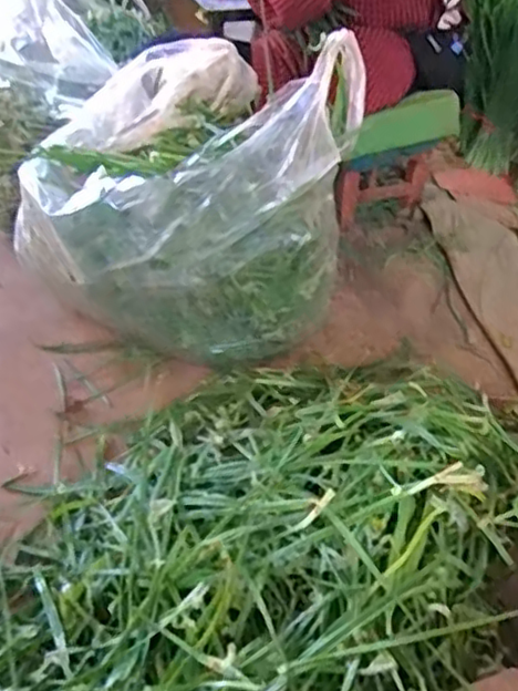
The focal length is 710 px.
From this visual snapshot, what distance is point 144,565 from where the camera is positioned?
2.638ft

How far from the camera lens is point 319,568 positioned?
2.523ft

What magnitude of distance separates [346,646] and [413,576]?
0.098 metres

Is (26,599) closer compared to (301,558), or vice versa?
(301,558)

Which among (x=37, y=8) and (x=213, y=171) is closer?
(x=213, y=171)

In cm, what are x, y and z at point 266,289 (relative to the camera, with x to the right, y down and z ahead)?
(1.1, -8.4, 106.5)

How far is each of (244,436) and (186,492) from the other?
10.5 cm

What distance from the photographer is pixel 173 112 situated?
1182 millimetres

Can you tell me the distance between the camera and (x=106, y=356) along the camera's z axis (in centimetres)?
122.9

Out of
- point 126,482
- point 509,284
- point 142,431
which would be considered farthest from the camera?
point 509,284

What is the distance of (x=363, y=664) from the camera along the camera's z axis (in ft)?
2.243

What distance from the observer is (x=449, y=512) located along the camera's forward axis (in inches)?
32.56

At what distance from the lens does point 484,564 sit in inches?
34.73

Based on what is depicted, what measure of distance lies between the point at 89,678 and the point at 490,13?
1496mm

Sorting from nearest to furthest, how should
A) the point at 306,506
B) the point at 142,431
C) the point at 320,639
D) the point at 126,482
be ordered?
the point at 320,639 < the point at 306,506 < the point at 126,482 < the point at 142,431

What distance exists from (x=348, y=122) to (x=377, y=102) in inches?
13.06

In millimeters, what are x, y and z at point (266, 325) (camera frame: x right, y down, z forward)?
(12, -33, 1130)

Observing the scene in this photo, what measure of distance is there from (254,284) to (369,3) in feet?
1.735

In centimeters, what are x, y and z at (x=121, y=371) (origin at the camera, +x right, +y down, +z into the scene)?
(-23.0, 4.3, 119.5)

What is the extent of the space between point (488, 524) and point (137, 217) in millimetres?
620

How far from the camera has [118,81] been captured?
1.183m

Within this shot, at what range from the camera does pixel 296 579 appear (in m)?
0.795

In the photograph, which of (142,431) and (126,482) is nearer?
(126,482)
